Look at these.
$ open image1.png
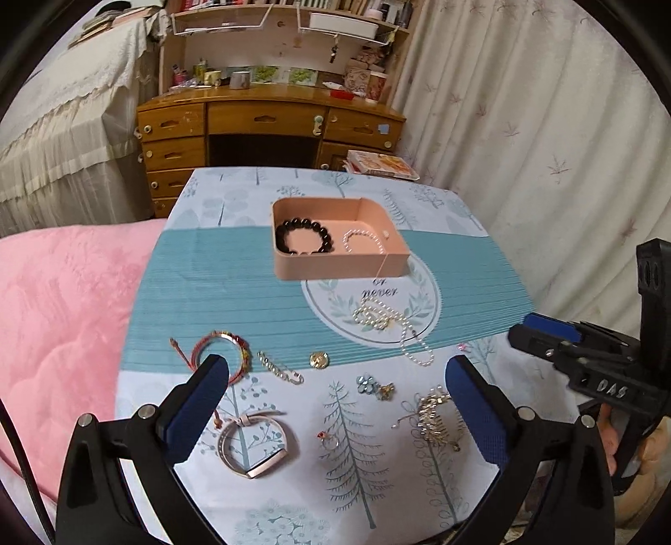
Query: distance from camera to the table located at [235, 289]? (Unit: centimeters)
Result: 30.4 centimeters
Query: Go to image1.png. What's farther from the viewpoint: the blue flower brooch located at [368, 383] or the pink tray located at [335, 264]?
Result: the pink tray
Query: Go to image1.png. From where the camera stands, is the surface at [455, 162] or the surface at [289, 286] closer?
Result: the surface at [289, 286]
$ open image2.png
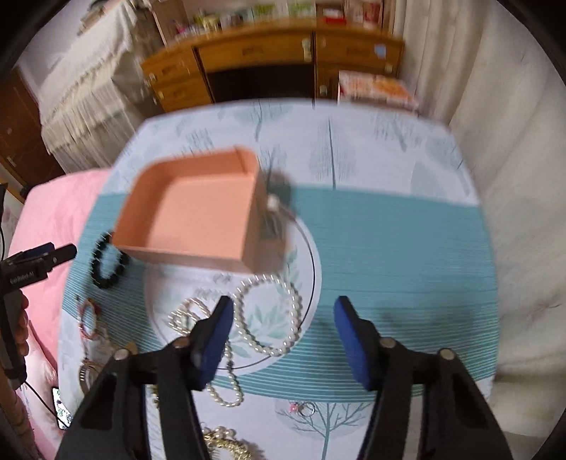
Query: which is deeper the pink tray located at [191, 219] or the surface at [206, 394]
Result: the pink tray located at [191, 219]
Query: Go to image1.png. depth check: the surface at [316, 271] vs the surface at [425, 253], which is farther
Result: the surface at [425, 253]
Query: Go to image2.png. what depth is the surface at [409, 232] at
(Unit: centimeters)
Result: 21.6 centimeters
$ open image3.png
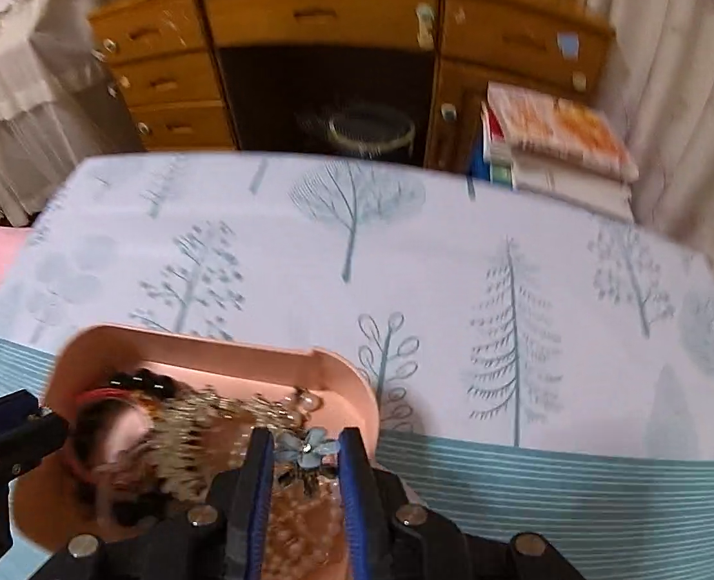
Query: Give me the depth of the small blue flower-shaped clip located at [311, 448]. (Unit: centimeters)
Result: 11.7 centimeters
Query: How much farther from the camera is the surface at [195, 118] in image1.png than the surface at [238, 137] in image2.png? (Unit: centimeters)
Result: 47.5 centimeters
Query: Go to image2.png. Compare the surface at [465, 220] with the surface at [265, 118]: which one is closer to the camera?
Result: the surface at [465, 220]
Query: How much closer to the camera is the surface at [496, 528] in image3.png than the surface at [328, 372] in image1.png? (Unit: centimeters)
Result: 9.4 centimeters
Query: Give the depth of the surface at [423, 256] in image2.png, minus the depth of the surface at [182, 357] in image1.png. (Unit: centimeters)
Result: -3.1 centimeters
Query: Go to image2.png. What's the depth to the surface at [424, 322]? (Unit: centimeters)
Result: 17.6 centimeters
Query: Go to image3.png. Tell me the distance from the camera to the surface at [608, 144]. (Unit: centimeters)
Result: 53.4 centimeters
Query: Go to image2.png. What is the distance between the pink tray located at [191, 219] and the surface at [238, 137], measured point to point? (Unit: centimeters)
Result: 15.2 centimeters
